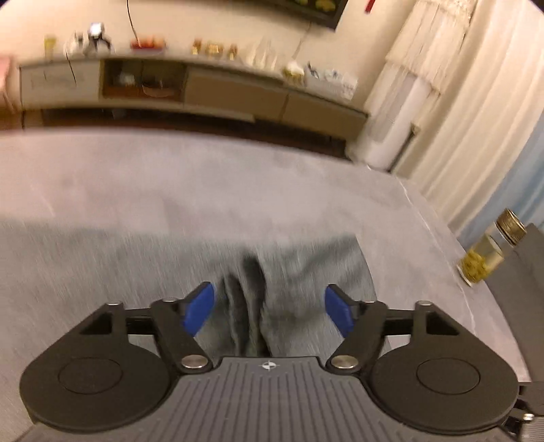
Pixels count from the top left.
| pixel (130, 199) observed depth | 10.1 inches |
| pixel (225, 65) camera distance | 44.6 inches |
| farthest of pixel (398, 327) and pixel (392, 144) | Pixel (392, 144) |
